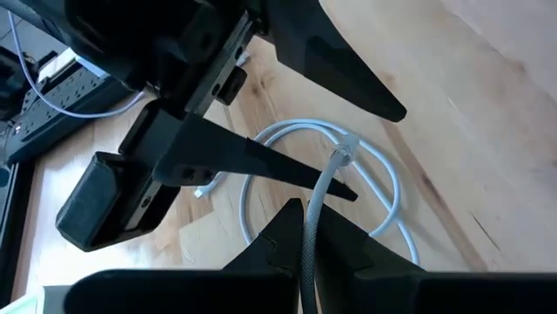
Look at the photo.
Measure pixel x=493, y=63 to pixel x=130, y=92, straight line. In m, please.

Around 0.418 meters.

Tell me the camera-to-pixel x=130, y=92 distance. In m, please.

Around 0.400 meters.

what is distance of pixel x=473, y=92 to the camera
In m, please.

Around 0.201 meters.

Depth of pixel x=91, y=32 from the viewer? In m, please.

Around 0.109 meters.

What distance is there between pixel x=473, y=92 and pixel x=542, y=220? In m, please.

Around 0.093 meters.

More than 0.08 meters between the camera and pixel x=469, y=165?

Yes.

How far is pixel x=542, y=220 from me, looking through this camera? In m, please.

Around 0.160 meters.

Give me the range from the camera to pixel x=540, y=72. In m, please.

Around 0.187 meters.

